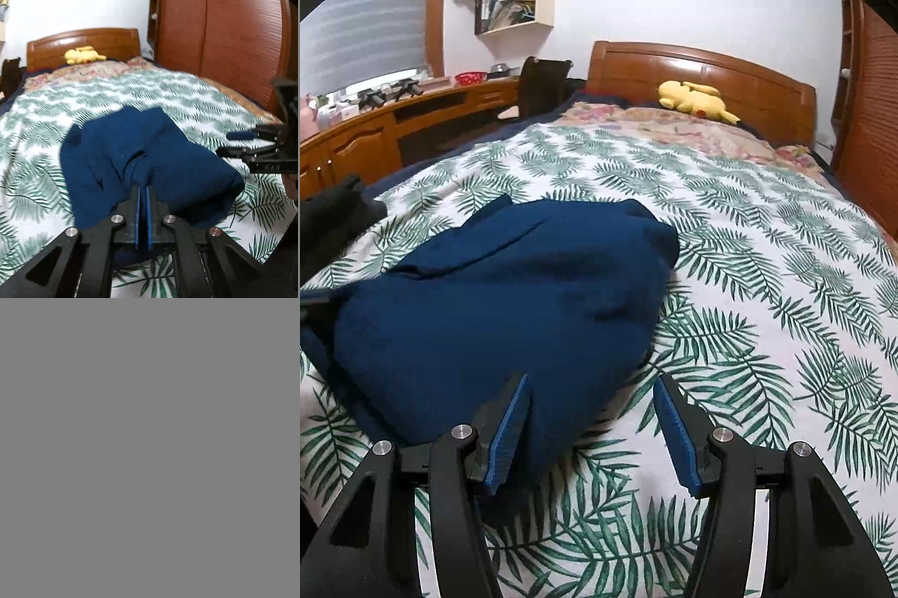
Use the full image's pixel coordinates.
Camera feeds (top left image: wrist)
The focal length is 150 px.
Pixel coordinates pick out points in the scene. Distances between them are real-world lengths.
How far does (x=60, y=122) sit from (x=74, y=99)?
21.1 cm

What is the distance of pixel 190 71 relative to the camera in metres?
1.117

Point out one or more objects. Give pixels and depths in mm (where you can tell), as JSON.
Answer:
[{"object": "blue garment", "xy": [145, 151]}, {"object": "bed", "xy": [25, 136], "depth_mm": 328}]

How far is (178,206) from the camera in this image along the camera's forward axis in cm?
14.4

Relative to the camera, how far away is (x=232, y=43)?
664 millimetres

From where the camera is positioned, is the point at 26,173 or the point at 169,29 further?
the point at 169,29

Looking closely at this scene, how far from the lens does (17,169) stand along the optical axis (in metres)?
0.232

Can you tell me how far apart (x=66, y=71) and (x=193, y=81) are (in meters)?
1.138

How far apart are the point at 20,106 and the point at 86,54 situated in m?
1.020

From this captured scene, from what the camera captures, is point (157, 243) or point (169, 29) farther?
point (169, 29)

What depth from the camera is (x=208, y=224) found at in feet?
0.567

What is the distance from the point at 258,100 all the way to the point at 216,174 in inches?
33.10

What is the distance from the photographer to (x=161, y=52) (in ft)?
4.596

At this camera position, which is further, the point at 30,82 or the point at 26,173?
the point at 30,82

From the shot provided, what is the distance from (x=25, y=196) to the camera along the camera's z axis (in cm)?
18.8

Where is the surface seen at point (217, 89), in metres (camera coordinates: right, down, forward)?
(0.369, -0.316, 0.679)

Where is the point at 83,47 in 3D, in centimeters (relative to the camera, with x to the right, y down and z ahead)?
(-72.8, -116.3, 124.9)

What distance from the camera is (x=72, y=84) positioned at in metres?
0.787
